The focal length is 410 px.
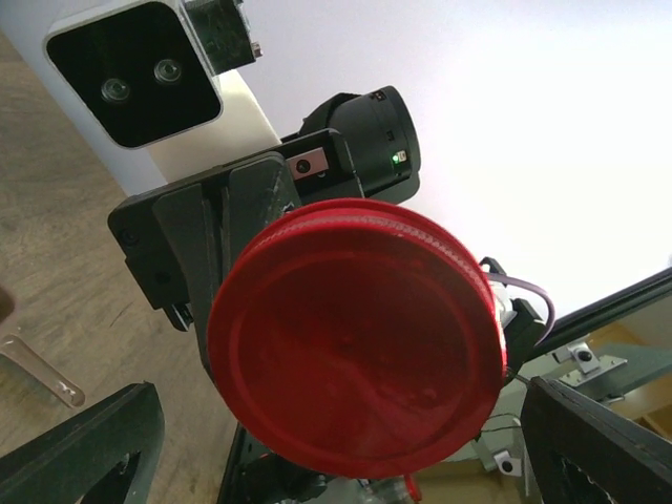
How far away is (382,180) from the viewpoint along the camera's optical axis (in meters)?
0.25

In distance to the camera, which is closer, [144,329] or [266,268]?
[266,268]

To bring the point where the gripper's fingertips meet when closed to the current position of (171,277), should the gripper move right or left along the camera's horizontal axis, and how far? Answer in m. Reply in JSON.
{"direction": "left", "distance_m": 0.071}

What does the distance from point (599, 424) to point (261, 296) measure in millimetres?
64

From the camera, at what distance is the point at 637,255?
822mm

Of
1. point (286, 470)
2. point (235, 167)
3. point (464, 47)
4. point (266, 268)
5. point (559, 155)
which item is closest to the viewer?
point (266, 268)

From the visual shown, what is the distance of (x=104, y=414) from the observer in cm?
7.4

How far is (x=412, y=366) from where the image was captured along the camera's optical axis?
8.4cm

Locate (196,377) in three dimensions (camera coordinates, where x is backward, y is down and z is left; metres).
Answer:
(-0.607, 0.181, 0.213)

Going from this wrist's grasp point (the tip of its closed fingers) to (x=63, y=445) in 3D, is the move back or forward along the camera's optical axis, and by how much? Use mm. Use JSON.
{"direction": "back", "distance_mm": 31}

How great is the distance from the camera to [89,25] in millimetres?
118

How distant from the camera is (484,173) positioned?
748 mm

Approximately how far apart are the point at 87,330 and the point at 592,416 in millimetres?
517

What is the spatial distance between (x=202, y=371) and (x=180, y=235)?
1.800 ft

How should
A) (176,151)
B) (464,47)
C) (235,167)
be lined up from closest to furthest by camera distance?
1. (235,167)
2. (176,151)
3. (464,47)

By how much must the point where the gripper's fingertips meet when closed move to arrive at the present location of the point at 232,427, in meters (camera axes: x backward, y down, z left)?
(-0.531, 0.229, 0.166)

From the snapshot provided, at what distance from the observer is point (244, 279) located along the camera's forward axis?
0.08 metres

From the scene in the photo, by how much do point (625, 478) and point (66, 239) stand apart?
58.4 cm

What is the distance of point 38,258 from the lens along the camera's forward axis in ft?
1.48

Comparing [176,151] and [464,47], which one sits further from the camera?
[464,47]

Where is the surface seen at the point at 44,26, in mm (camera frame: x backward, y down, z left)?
(-645, -362, 468)

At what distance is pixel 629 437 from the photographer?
2.52 inches

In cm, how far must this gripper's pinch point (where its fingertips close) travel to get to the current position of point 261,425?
1.9

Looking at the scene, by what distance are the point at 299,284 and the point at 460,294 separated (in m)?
0.03

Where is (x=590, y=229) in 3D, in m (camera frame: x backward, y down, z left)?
(-0.795, -0.051, -0.488)

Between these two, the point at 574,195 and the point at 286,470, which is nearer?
the point at 286,470

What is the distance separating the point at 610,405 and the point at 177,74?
2.680 feet
